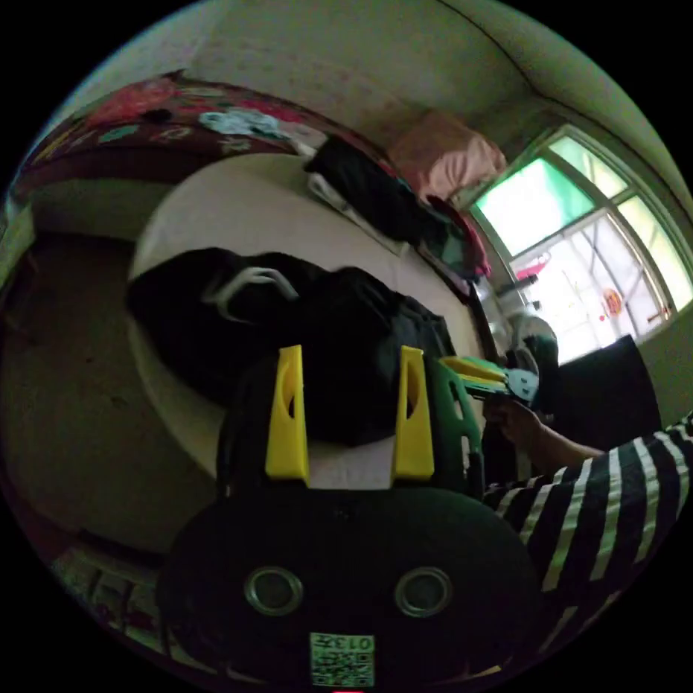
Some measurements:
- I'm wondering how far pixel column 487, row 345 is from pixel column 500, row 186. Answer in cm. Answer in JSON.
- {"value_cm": 251.9}
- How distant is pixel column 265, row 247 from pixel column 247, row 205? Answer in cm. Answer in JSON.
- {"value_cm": 16.3}
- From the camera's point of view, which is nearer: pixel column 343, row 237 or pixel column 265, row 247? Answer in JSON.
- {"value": "pixel column 265, row 247"}
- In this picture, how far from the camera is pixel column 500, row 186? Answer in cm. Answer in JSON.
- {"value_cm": 176.5}
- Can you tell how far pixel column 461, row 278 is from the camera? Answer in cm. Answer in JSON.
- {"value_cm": 99.4}
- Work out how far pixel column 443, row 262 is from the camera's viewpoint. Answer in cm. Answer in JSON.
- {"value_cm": 91.1}
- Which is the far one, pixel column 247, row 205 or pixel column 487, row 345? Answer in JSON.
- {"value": "pixel column 487, row 345"}
